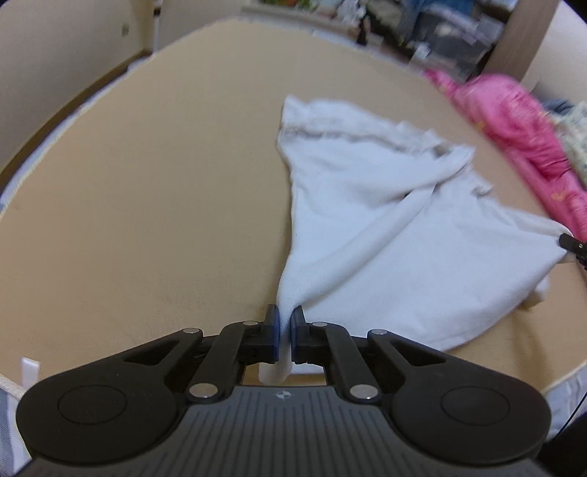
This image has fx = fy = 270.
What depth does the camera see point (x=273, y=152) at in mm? 371 millimeters
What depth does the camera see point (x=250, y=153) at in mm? 357 millimeters
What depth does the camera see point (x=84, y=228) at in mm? 230 millimeters
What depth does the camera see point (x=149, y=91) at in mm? 410 millimeters
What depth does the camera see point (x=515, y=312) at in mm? 304 millimeters
